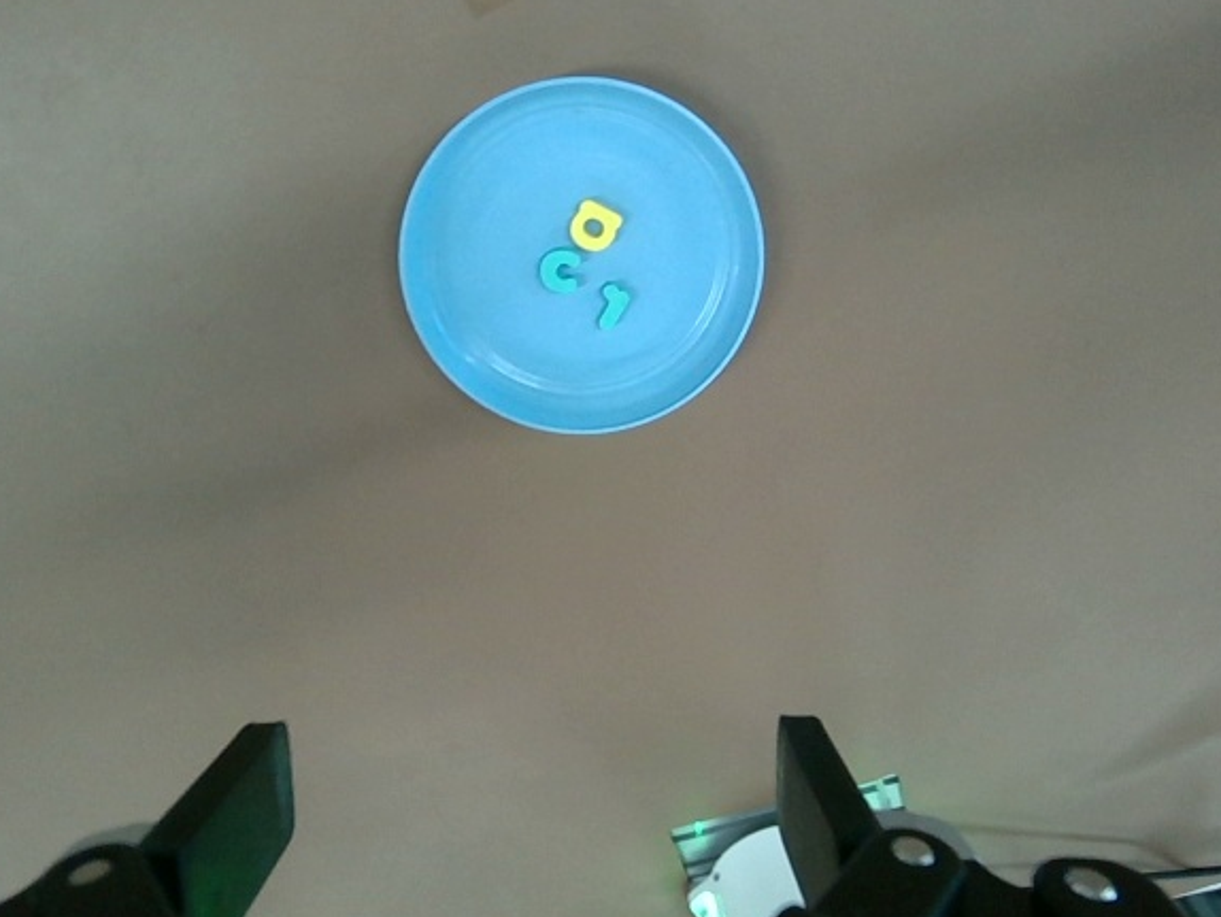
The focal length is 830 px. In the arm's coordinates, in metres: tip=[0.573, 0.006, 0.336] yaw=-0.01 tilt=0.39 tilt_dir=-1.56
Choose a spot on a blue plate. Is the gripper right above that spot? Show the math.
Blue plate: at (577, 330)
Where the gripper would land: (564, 262)
Gap right in the image ≈ 0.006 m
Gap up in the image ≈ -0.042 m
Image right, in the arm's axes = (cos(yaw), sin(yaw)) = (cos(-0.01), sin(-0.01)) = (1.000, -0.010)
Image up, in the arm's axes = (-sin(yaw), cos(yaw)) = (0.010, 1.000)
Move = gap right * image right + gap up * image up = 0.006 * (1.000, -0.010) + (-0.042) * (0.010, 1.000) = (0.006, -0.042) m
Target = tip + move = (0.573, 0.006) + (0.006, -0.042) = (0.579, -0.036) m
Distance to move = sqrt(0.006^2 + (-0.042)^2) = 0.042 m
Lined up (within 0.02 m)? 0.042 >= 0.02, so no
